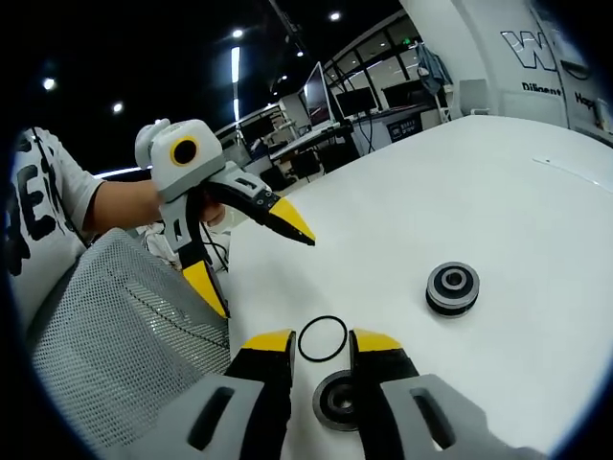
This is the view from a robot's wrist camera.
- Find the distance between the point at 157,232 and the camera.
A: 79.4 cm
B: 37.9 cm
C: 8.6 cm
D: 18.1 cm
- A: 79.4 cm
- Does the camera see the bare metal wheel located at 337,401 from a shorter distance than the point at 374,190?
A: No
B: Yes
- B: Yes
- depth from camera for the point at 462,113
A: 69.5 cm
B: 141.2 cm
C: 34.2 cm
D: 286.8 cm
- B: 141.2 cm
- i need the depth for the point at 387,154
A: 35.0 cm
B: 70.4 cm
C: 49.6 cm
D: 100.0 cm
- C: 49.6 cm
